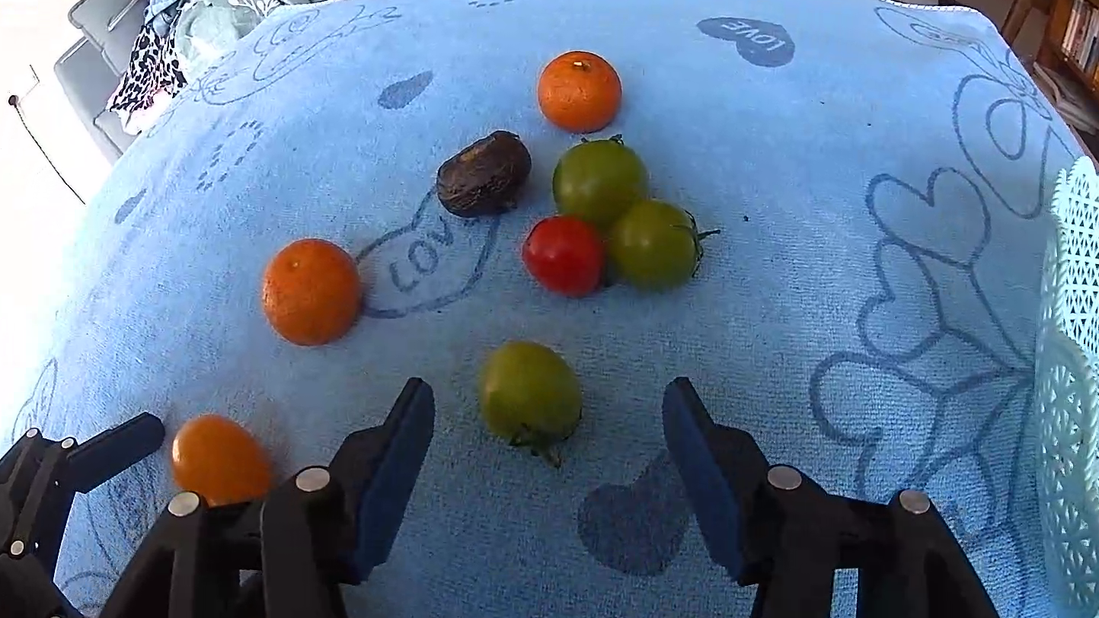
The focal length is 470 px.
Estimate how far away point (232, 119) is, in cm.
28.9
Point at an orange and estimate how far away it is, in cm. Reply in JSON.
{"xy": [311, 284], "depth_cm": 14.7}
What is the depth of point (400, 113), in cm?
24.6
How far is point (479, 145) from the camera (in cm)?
18.3
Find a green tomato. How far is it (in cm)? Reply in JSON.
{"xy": [598, 177], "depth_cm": 15.8}
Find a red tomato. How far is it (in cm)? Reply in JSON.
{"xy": [564, 250], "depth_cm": 14.8}
